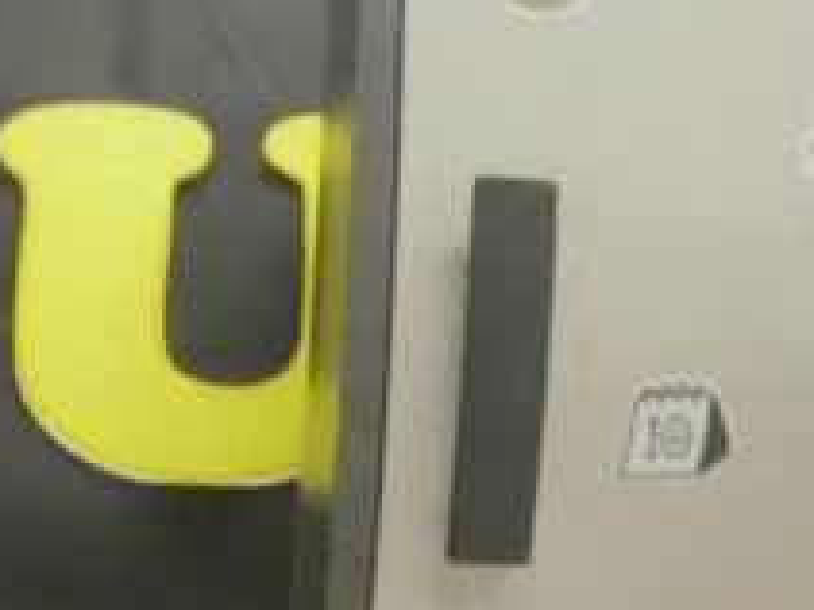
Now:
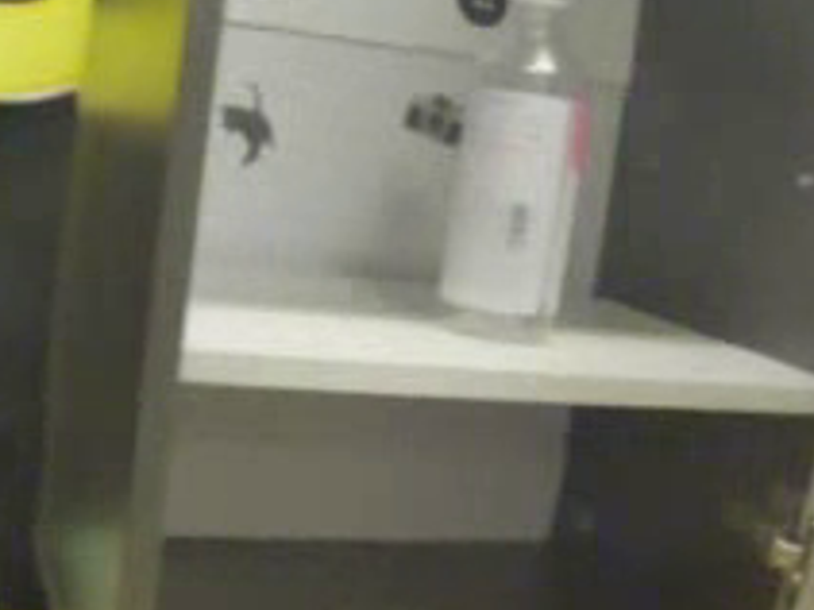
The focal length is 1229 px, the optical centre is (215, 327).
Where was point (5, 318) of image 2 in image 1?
out of view
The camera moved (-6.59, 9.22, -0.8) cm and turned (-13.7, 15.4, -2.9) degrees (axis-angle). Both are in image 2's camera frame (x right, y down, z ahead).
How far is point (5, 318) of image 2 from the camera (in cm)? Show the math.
In image 1: out of view, so can't triangulate
Estimated depth ≈ 92.8 cm
